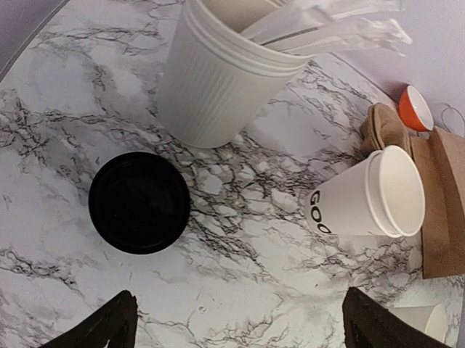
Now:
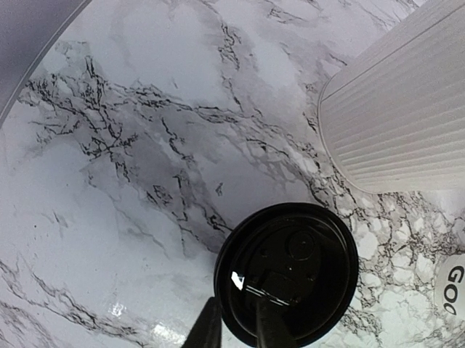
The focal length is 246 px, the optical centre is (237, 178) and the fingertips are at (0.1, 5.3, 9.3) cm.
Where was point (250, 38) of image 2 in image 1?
[111, 70]
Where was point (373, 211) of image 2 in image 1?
[211, 160]
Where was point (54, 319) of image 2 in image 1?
[4, 274]
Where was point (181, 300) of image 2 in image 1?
[83, 237]
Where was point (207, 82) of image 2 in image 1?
[86, 101]
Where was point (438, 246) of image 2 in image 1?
[294, 182]
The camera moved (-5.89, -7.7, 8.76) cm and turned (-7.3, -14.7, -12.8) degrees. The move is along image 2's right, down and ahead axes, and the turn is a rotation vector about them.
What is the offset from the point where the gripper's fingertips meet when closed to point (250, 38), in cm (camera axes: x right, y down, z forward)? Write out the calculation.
Same point in image 1: (111, 70)
Lens distortion: too large to triangulate
Estimated depth ≈ 16.4 cm
Right of the camera ≈ 1.0 cm
Down from the camera ≈ -10.5 cm
From the fingertips = (right, down, depth) − fingertips = (1.0, -10.5, 16.4) − (0.1, 5.3, 9.3) = (0.9, -15.8, 7.1) cm
Between the fingers? no
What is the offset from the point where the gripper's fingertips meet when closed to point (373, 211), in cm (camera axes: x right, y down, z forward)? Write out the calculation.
Same point in image 1: (211, 160)
Lens distortion: too large to triangulate
Estimated depth ≈ 17.1 cm
Right of the camera ≈ 10.7 cm
Down from the camera ≈ 2.6 cm
From the fingertips = (right, down, depth) − fingertips = (10.7, 2.6, 17.1) − (0.1, 5.3, 9.3) = (10.6, -2.7, 7.8) cm
Between the fingers? no
